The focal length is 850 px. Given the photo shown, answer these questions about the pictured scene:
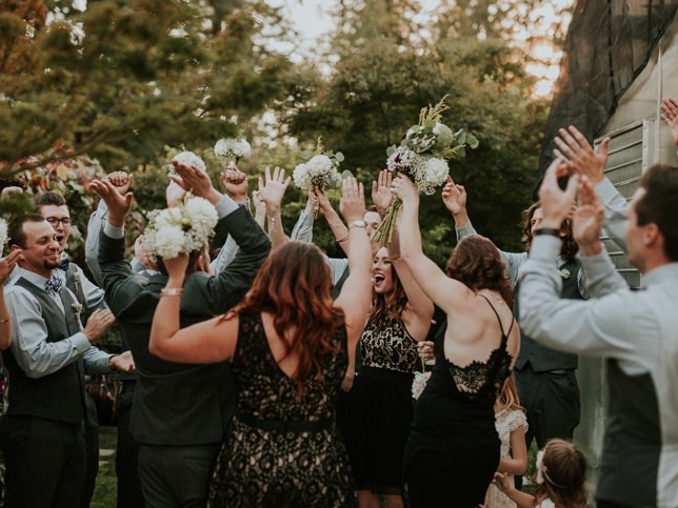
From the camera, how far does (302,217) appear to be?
243 inches

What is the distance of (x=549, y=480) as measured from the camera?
4479 millimetres

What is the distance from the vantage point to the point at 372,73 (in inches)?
559

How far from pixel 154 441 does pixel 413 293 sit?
6.46 feet

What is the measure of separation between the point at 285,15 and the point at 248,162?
7104 mm

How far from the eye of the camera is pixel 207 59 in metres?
3.03

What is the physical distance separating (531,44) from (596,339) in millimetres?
20611

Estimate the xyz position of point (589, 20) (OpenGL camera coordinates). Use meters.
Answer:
(2.18, 2.04, -7.49)

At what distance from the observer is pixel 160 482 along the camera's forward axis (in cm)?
415

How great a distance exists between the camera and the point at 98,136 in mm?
3081

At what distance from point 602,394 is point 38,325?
4.55 meters

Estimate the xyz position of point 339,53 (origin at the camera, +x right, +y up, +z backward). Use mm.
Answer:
(10, 3847, -16307)

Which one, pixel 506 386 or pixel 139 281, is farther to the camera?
pixel 506 386

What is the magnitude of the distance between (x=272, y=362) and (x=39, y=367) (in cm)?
174

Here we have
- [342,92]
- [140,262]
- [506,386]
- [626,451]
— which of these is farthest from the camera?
[342,92]

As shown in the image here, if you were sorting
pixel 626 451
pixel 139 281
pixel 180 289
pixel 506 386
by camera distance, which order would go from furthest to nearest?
pixel 506 386
pixel 139 281
pixel 180 289
pixel 626 451

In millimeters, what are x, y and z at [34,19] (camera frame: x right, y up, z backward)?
(-1402, 1080, -3874)

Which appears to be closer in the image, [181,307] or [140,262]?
[181,307]

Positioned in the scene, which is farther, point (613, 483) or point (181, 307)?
point (181, 307)

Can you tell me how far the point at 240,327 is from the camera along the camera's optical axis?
361cm

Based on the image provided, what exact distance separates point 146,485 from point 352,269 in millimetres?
1462

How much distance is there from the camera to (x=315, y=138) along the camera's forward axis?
15.3 m

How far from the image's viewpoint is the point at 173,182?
478 cm
